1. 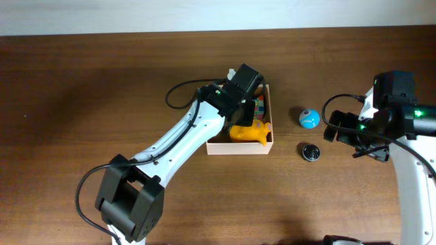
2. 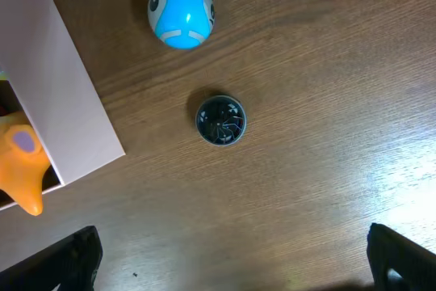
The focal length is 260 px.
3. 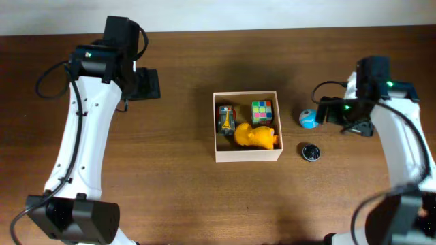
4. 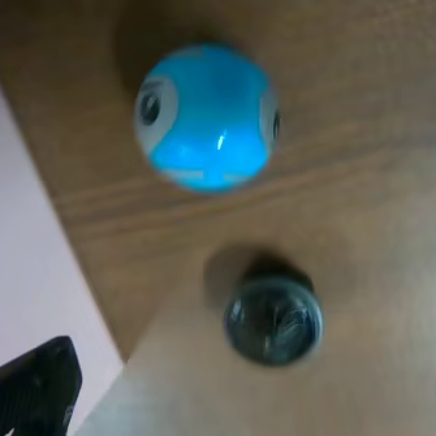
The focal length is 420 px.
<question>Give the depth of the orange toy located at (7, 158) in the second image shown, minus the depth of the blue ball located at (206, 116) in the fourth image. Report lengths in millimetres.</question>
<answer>72 mm</answer>
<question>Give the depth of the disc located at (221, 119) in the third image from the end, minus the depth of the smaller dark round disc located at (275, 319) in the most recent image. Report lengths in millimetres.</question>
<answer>54 mm</answer>
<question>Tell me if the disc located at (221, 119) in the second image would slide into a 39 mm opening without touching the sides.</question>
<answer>no</answer>
